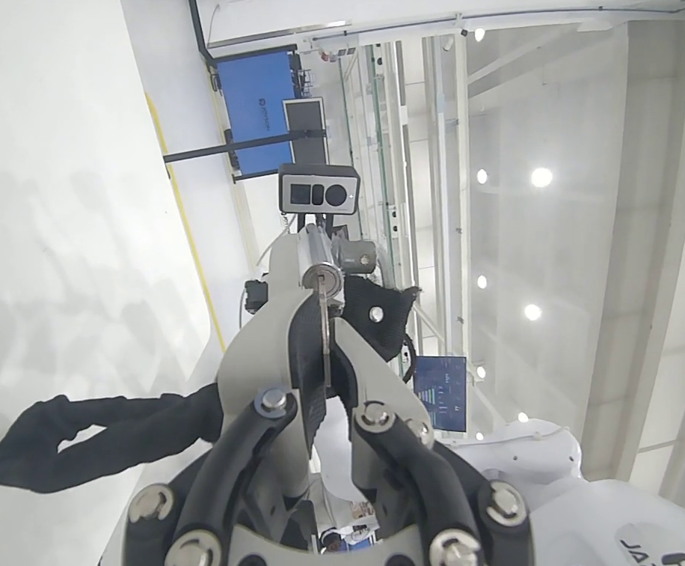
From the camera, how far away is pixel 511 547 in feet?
0.201

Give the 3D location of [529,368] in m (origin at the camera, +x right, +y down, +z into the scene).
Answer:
(2.631, 1.197, 4.987)

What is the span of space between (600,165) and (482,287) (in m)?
2.188

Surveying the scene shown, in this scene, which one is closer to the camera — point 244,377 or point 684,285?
point 244,377

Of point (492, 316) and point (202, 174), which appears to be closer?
point (202, 174)

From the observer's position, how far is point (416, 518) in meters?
0.067

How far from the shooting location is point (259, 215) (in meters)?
4.387

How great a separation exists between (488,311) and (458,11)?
12.285 ft

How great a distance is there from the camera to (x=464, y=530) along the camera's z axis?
61 mm

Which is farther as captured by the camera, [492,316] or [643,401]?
[492,316]

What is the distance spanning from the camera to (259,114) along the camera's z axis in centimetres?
389.8

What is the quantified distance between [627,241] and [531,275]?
1.049m

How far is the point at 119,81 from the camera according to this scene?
1.502ft

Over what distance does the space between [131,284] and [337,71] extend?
5.248m

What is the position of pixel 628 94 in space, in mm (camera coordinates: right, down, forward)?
(2855, -1888, 3656)

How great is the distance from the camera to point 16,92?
267mm

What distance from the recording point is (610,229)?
150.10 inches

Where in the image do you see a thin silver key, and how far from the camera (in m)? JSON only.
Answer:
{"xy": [327, 344], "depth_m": 0.120}
